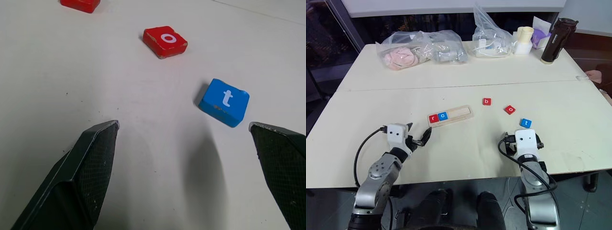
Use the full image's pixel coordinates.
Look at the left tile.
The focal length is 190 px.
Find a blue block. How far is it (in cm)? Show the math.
Location: (224, 102)
Edge pixels: (206, 91), (244, 113)
Span in the image = √((244 − 206)² + (113 − 91)²) = 44 px
Real span ≈ 3.1 cm
Distance = focal length × real span / span in the image = 190 × 3.1 / 44 = 13.4 cm
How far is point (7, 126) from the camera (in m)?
0.104
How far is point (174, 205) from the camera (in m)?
0.103
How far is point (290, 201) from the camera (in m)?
0.068
